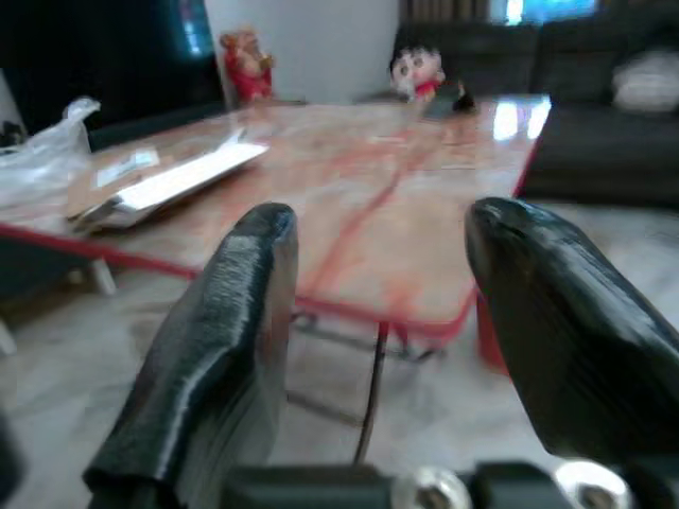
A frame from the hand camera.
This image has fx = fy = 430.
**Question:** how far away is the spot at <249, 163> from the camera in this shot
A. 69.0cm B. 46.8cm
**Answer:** A

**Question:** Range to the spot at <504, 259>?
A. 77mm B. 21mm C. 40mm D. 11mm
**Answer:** A

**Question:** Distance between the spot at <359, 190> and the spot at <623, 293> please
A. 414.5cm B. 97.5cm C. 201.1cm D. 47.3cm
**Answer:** D

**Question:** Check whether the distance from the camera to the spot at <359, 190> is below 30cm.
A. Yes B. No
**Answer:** B

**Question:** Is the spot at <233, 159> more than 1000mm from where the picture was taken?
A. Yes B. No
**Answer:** B

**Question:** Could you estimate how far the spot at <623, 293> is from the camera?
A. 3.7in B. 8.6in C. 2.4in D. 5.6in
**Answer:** C

